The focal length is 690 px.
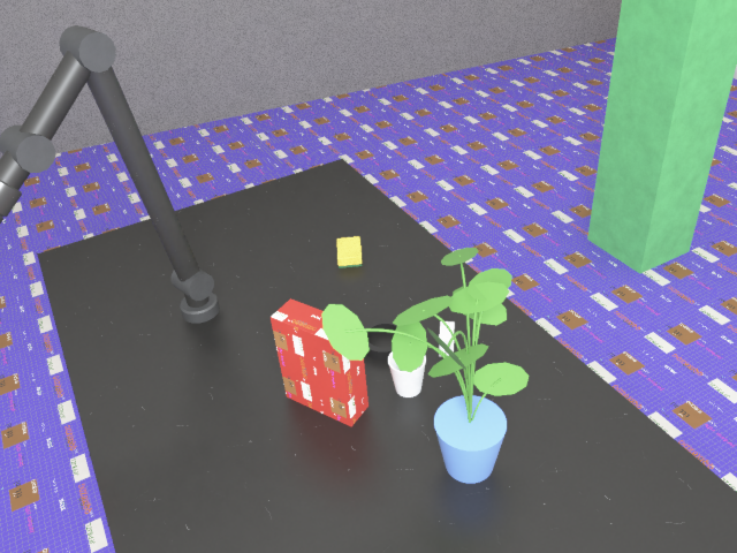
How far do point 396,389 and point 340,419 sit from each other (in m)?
0.129

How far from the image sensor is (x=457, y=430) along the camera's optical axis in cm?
114.1

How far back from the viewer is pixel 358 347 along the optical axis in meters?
0.992

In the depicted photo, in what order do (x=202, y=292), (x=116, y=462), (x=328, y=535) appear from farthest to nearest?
(x=202, y=292) > (x=116, y=462) > (x=328, y=535)

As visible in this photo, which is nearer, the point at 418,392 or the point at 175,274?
the point at 418,392

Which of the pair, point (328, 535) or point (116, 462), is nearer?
point (328, 535)

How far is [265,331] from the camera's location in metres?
1.544

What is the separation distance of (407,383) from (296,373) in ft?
0.697

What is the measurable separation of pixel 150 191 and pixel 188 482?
564 mm

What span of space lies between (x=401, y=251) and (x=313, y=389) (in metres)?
0.560

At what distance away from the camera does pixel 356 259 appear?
1.702m

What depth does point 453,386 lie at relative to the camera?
1368mm

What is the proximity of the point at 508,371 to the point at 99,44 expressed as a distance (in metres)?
0.888

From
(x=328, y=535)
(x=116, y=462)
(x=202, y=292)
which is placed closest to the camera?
(x=328, y=535)

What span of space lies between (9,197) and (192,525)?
638 mm

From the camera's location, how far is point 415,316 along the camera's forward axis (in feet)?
3.399

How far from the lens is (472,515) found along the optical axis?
113.5 cm

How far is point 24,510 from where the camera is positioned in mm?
2158

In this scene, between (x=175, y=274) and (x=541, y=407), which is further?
(x=175, y=274)

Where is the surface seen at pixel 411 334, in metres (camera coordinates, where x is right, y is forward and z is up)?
(0.066, 1.050, -0.089)

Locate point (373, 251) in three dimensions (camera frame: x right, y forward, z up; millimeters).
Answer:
(13, 1762, 64)

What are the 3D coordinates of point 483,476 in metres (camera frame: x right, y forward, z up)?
(0.196, 1.175, -0.342)

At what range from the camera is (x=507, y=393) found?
114.4cm
